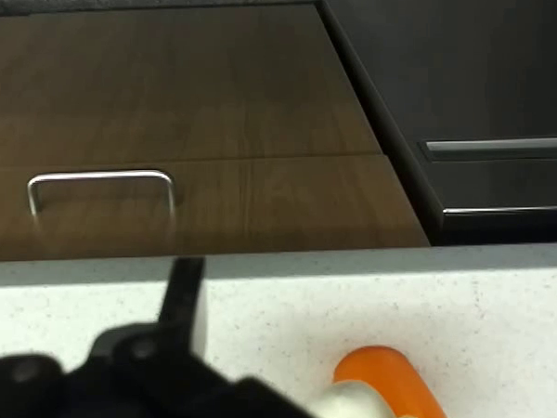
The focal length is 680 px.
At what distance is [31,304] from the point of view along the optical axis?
0.40 meters

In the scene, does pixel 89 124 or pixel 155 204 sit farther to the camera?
pixel 89 124

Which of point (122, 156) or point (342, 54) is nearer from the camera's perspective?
point (122, 156)

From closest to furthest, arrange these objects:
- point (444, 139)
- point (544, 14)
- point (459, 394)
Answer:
point (459, 394), point (444, 139), point (544, 14)

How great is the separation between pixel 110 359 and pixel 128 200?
410 millimetres

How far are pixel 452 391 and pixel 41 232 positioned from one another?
29.9cm

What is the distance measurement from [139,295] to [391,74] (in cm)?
41.2

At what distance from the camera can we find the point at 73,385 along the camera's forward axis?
113 millimetres

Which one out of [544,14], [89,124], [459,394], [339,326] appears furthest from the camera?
[544,14]

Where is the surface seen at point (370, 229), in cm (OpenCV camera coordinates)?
(6.3, 1.4, 46.7)

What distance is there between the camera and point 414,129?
0.58 m

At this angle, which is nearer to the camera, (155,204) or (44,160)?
(155,204)

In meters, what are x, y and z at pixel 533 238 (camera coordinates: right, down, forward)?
(0.168, 0.019, 0.459)

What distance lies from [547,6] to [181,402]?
3.207 ft

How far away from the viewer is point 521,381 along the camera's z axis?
1.464ft

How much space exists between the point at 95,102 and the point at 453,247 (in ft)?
1.41

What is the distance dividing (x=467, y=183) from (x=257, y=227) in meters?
0.15

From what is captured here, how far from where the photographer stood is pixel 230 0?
1.14 meters

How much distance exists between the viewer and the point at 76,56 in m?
0.85

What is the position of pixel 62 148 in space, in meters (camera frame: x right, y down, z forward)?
(-0.194, -0.055, 0.603)

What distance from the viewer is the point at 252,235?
1.520 ft

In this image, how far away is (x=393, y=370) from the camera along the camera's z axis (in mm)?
402

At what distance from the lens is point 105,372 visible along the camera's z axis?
0.11 metres
